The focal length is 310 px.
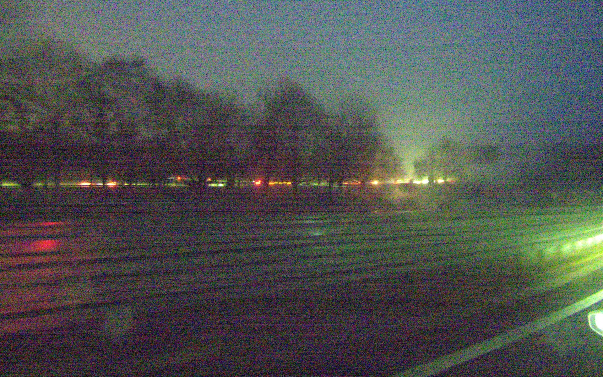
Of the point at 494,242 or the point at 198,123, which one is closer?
the point at 494,242

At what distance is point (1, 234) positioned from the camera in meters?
2.09

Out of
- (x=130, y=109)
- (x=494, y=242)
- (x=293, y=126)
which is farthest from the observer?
(x=293, y=126)

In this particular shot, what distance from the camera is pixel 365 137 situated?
30559 mm

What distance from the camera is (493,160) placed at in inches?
1721

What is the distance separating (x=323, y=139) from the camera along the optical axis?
31.1 meters

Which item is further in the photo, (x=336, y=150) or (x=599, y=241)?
(x=336, y=150)

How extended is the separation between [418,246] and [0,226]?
402 centimetres

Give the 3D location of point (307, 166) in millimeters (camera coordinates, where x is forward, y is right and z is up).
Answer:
(32995, 366, 2437)

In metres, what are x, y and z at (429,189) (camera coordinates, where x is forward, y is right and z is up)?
(45.60, 18.55, 0.13)

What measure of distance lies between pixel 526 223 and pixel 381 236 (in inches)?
144

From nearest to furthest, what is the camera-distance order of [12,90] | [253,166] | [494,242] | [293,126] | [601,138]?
[494,242] → [12,90] → [253,166] → [293,126] → [601,138]

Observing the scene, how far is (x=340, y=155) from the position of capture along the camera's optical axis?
1355 inches

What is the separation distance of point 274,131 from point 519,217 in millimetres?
31442

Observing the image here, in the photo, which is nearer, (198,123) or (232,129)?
(232,129)

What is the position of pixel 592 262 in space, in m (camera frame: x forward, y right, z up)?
(6.70, 6.25, -1.50)

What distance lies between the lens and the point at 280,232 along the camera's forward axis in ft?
9.74

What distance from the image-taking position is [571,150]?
55.7 metres

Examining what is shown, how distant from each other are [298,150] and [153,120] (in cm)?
1812

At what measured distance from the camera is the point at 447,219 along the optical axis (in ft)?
14.1

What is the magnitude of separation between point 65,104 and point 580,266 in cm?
2984

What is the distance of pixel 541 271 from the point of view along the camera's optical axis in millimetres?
5530

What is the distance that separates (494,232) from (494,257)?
1.35m
